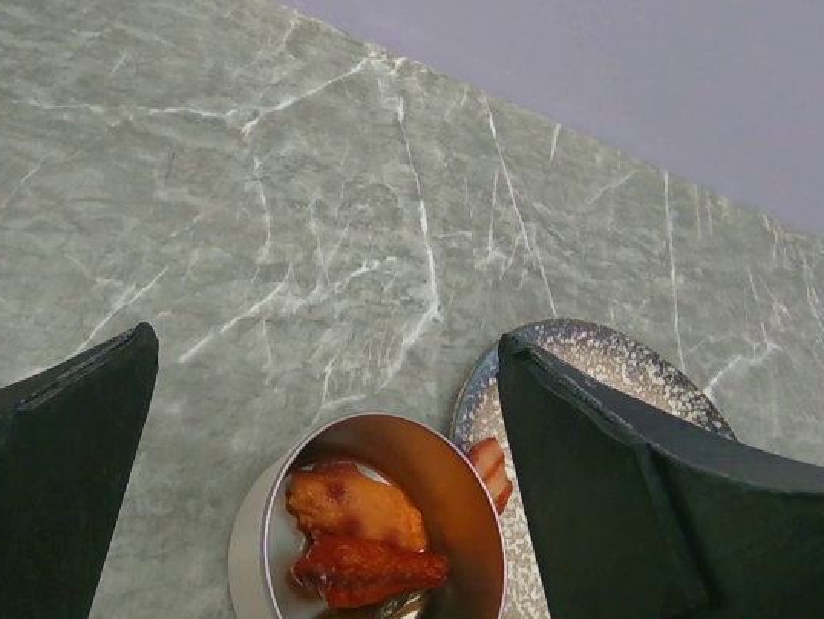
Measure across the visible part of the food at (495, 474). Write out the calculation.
True size ≈ 3.6 cm
Edges: (480, 444), (509, 499)
Apparent size = √((509 − 480)² + (499 − 444)²) = 62 px
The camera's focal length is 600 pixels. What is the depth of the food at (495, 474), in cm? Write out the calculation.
Depth = focal length × true size / apparent size = 600 × 3.6 / 62 = 34.8 cm
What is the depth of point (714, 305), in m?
0.563
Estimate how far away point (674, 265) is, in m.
0.567
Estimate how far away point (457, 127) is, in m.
0.527
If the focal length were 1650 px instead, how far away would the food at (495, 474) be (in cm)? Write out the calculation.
Depth = focal length × true size / apparent size = 1650 × 3.6 / 62 = 95.8 cm
